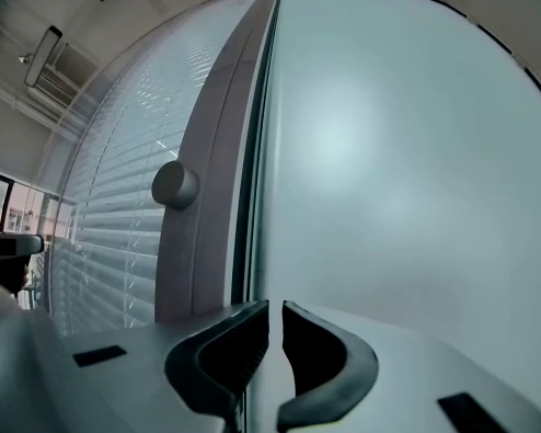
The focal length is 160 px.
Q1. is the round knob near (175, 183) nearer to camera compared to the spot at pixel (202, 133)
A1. yes

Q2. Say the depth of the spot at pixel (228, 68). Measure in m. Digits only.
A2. 0.143

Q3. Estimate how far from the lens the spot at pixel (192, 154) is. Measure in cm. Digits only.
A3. 12.2

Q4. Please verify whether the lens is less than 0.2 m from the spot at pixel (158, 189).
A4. yes

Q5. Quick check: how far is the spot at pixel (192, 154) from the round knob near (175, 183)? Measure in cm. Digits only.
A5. 3.4

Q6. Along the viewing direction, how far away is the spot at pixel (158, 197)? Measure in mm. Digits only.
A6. 101

